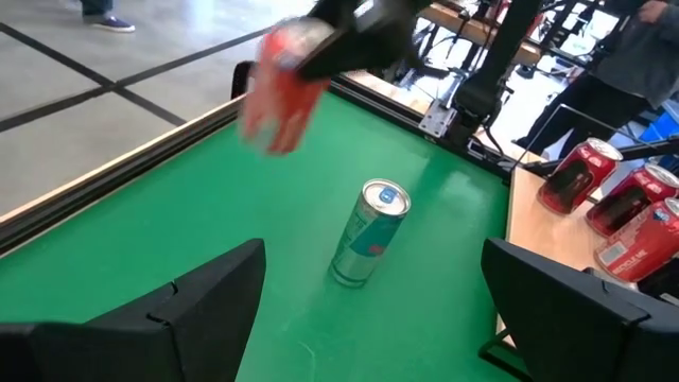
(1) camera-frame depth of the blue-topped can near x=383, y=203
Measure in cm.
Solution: 34.4
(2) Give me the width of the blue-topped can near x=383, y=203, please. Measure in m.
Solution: 0.048
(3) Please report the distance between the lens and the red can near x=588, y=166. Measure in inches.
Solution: 21.0
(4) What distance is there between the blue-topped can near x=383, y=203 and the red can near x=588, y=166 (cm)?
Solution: 39.8
